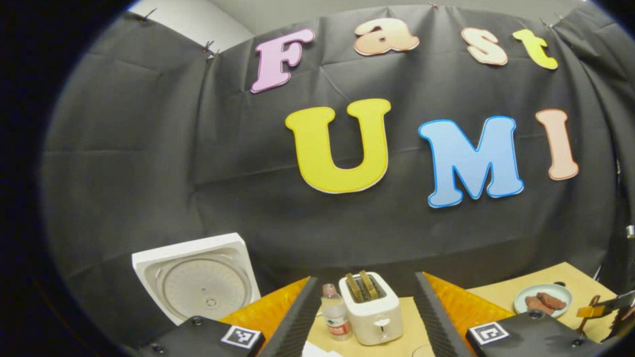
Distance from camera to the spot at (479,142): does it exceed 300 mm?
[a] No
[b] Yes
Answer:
[b] Yes
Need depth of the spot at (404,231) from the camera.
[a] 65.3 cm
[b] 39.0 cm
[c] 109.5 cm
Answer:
[a] 65.3 cm
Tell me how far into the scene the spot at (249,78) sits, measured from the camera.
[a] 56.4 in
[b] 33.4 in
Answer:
[b] 33.4 in
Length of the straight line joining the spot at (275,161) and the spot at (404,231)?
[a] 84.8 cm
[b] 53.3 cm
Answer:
[b] 53.3 cm
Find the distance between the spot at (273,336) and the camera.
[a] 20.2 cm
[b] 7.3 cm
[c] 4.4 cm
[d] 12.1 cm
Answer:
[b] 7.3 cm
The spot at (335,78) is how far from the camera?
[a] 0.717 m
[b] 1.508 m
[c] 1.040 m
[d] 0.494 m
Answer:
[a] 0.717 m
